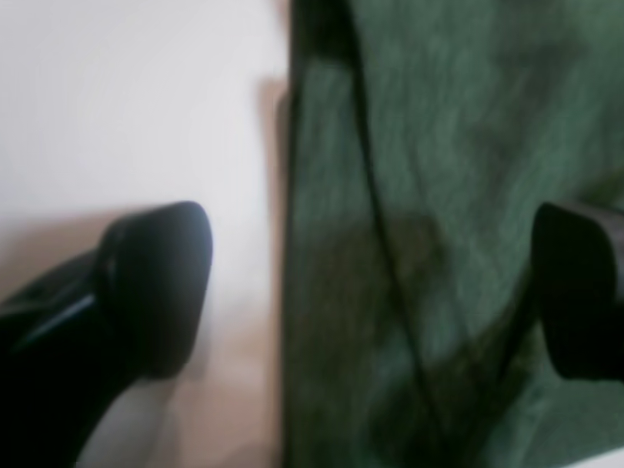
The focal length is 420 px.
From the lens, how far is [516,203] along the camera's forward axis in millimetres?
132

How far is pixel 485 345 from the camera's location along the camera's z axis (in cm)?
13.0

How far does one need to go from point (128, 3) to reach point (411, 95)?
8.4 cm

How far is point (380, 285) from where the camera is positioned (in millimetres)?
129

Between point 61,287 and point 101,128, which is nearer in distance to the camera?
point 61,287

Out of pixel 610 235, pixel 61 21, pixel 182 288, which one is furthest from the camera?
pixel 61 21

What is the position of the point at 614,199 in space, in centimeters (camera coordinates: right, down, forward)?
(10.8, -1.3, 13.5)

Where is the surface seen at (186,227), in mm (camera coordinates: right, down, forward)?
(-25, -1, 91)

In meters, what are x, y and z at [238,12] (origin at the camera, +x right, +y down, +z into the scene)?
(-0.021, -0.066, 0.133)

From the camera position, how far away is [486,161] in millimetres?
133

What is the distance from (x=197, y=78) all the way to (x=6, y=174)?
0.055 metres

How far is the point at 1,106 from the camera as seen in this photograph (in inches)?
4.83

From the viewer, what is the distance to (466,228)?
0.130 metres

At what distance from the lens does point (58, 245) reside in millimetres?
123

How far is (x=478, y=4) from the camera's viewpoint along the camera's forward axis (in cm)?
13.3

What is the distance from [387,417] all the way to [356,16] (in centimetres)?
12.1

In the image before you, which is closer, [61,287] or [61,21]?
[61,287]

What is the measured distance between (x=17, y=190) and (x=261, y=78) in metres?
0.072

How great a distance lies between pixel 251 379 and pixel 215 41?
102 mm

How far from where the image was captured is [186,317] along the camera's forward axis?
0.305 feet

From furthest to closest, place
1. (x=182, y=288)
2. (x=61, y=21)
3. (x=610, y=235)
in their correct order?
(x=61, y=21), (x=182, y=288), (x=610, y=235)

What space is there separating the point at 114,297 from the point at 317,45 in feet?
0.300

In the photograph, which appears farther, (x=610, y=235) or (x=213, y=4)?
(x=213, y=4)
